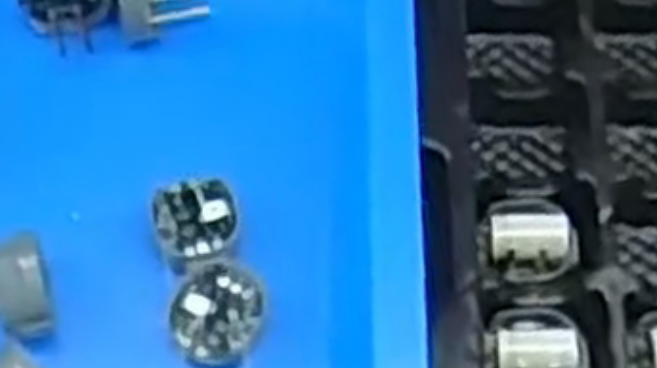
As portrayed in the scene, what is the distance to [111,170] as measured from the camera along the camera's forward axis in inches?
16.23

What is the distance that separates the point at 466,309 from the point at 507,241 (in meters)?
0.027

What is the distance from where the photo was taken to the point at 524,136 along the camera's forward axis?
1.410 feet

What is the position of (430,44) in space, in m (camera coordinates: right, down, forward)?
(0.029, -0.040, 0.405)

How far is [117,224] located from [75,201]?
0.050 ft

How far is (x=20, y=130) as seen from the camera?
1.373 ft

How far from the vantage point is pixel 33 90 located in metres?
0.424

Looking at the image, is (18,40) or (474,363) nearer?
(474,363)

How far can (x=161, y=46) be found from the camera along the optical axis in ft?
1.419

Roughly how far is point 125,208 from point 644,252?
5.92 inches

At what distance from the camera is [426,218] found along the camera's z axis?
382 mm

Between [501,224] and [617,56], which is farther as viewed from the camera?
[617,56]

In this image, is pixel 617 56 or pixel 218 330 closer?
pixel 218 330

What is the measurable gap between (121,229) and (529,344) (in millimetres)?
118

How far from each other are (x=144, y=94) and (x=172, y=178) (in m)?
0.031

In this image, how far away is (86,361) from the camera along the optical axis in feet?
1.270

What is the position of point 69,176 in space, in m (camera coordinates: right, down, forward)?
(-0.076, -0.002, 0.411)

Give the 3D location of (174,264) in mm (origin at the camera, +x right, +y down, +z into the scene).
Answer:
(-43, 22, 395)

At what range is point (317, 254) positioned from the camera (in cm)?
39.9

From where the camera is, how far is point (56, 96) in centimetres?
42.3

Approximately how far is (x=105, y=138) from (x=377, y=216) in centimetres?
9.1
